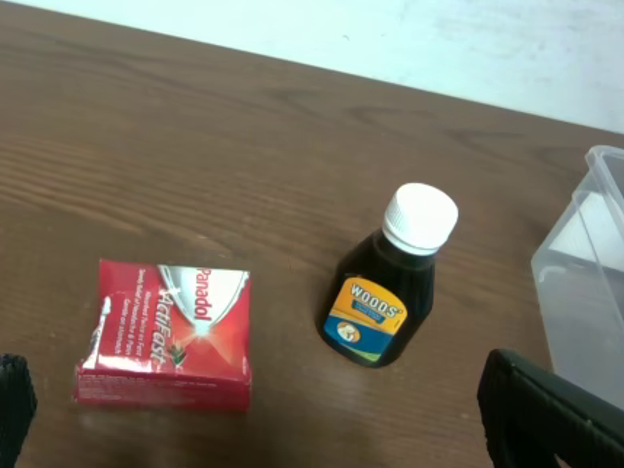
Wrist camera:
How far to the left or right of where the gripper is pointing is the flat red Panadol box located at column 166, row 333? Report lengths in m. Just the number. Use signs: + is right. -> -0.039
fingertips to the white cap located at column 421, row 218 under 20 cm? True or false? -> true
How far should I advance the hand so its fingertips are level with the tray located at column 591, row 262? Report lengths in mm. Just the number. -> 181
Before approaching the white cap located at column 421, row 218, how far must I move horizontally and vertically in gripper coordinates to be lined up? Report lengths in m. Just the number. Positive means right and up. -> 0.080, -0.025
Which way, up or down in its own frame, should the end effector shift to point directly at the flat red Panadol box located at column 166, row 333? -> down
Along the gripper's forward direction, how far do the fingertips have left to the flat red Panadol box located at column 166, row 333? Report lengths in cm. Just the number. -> 11.5
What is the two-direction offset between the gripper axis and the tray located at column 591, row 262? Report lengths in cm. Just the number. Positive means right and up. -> 21.9, -8.7
